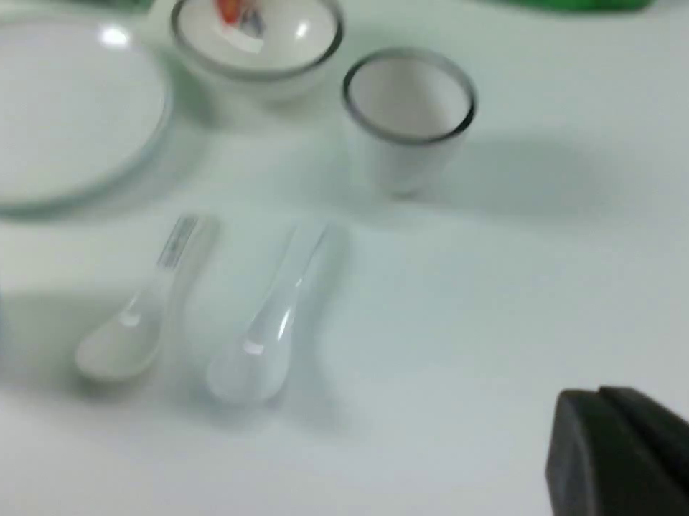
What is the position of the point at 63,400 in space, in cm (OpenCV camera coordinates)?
(-14.2, 7.3, 33.4)

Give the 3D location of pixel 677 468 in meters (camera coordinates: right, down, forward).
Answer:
(0.045, 0.028, 0.086)

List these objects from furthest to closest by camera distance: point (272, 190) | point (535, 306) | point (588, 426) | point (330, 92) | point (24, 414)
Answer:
point (330, 92) > point (272, 190) > point (535, 306) > point (24, 414) > point (588, 426)

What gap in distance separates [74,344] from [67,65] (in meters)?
0.200

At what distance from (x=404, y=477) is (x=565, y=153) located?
0.248m

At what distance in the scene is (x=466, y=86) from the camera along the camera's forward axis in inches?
14.79

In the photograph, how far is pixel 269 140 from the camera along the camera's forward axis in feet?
1.417

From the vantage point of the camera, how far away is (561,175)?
433mm

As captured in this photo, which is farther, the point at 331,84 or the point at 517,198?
the point at 331,84

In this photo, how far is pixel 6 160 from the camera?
403 mm

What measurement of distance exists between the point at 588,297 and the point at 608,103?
0.167 metres

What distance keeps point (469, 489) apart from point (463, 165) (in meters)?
0.209

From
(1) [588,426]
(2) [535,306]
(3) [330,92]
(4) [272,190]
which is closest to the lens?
(1) [588,426]

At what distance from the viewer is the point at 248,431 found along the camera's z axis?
332 mm

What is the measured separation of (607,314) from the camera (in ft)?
1.246

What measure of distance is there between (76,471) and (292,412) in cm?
10.7

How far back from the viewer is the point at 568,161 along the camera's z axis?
440mm

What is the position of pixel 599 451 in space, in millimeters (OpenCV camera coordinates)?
(36, 27, 90)

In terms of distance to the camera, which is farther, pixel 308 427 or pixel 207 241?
pixel 207 241

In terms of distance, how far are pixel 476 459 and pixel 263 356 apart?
125 mm

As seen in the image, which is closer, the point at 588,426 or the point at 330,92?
the point at 588,426

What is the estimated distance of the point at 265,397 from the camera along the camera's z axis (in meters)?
0.341

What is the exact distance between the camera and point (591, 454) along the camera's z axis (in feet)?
0.293
